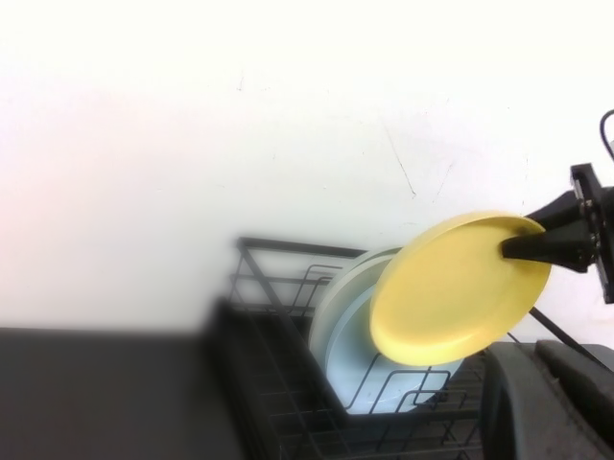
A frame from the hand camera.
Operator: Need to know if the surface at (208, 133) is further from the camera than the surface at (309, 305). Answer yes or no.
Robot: no
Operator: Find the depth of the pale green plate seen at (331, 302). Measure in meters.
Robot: Close to 0.619 m.
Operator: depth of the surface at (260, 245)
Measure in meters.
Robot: That's 0.709 m.
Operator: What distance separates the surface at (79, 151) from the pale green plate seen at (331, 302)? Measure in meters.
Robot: 0.298 m
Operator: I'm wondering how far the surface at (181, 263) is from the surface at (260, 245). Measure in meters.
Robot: Best guess: 0.096 m.
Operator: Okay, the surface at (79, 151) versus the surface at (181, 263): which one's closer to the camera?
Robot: the surface at (79, 151)
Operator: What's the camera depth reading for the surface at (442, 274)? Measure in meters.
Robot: I'd say 0.565 m.
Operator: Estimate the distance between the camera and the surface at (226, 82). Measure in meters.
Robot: I'd say 0.593 m.
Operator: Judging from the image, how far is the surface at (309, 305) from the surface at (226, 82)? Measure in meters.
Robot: Around 0.337 m.
